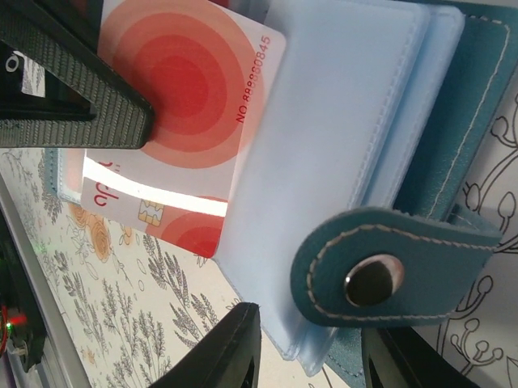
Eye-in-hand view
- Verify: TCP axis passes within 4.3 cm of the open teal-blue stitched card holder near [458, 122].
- no
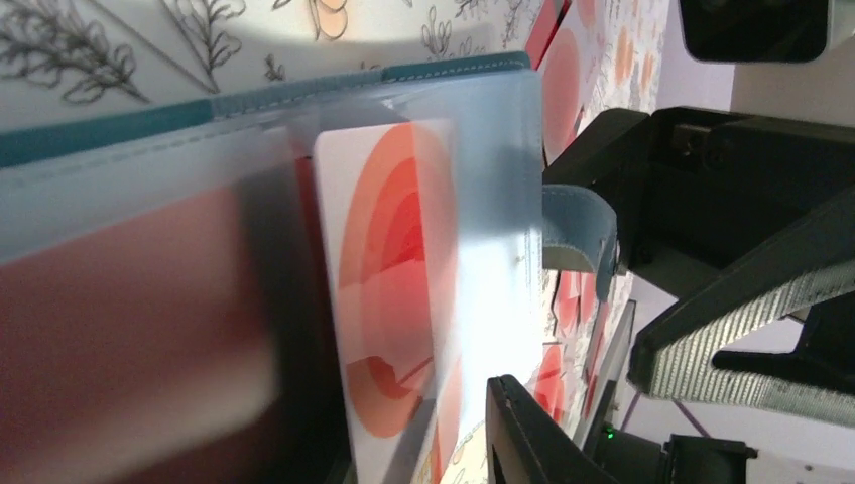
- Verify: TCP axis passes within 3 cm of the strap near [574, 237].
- no
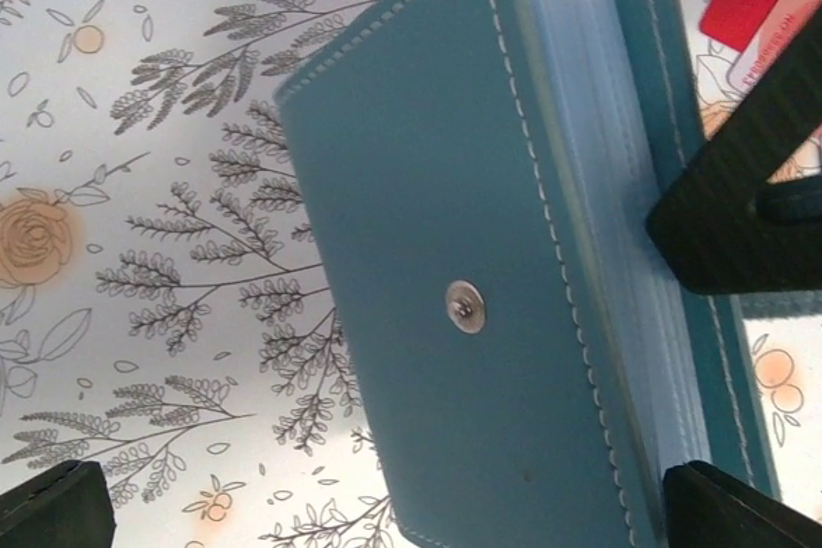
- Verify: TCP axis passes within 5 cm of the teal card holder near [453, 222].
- yes
